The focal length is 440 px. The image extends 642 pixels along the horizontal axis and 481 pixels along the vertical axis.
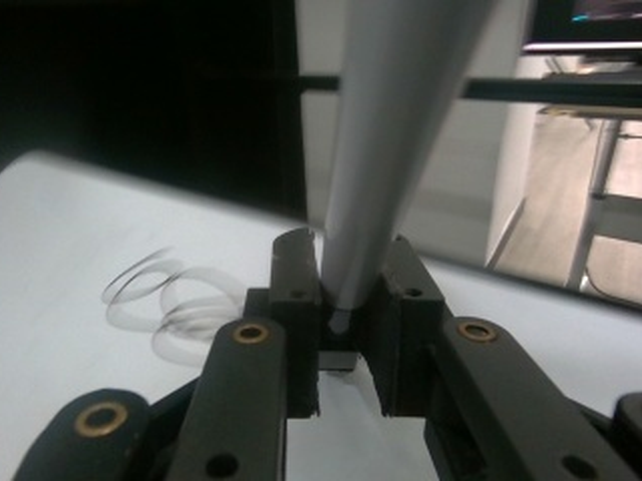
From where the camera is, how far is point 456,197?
160.3 cm

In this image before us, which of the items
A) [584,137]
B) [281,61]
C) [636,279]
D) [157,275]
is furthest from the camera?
[584,137]

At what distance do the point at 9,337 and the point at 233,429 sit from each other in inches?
6.98

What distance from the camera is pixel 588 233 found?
1.427 metres

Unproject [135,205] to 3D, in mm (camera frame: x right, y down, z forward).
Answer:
(-79, -15, 182)

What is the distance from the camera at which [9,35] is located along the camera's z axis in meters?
0.821

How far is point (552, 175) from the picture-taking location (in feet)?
8.753

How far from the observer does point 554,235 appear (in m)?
1.999

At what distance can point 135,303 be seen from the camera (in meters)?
0.158

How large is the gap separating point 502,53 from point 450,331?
1.451 m

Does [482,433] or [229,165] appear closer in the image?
[482,433]

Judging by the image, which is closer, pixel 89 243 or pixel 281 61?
pixel 89 243

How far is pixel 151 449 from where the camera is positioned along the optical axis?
57 mm

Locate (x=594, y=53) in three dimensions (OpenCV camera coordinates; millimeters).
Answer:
(762, -524, 1250)

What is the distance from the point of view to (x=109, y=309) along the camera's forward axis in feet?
0.531

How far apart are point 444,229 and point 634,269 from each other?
2.315 feet

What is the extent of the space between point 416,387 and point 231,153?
4.246ft
